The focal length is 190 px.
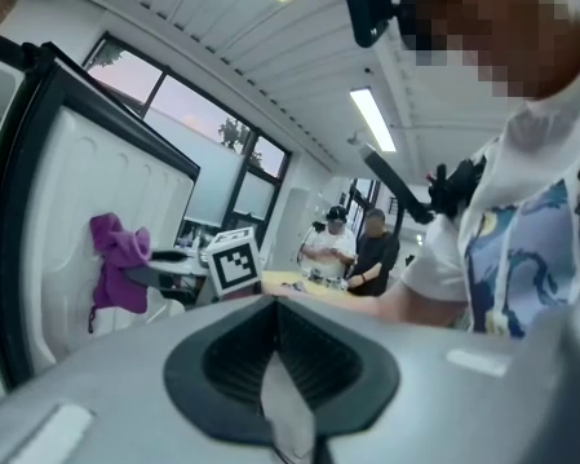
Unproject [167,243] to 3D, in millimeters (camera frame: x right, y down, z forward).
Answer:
(-262, 31, 375)

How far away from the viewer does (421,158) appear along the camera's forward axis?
2.592 metres

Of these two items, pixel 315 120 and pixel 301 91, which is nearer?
pixel 301 91

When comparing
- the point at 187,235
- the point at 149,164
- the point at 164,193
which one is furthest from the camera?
the point at 187,235

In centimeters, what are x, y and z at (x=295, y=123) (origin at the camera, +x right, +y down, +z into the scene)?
(11.1, -174.2, 284.6)

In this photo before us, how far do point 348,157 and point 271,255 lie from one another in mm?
2369

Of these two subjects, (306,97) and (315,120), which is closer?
(306,97)

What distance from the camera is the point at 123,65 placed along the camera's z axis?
1.201m

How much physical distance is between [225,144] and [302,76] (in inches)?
55.22

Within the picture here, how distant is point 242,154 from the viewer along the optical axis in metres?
2.760

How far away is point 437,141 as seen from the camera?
2.053m

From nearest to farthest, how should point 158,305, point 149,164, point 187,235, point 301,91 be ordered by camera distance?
point 149,164
point 158,305
point 301,91
point 187,235

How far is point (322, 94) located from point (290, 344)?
8.481 feet

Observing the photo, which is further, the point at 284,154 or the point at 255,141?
the point at 284,154

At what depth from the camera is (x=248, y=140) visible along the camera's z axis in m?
2.763

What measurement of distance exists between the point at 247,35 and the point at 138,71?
132.8cm

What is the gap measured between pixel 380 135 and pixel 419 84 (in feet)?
2.156

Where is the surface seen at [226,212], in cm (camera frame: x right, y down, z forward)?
(-95.3, -28.2, 282.8)

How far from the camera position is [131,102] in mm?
1436

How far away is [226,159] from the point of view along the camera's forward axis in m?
2.592

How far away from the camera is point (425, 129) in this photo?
1.916m

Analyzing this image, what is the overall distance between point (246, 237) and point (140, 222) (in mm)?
184

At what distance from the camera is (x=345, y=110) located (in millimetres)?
2188
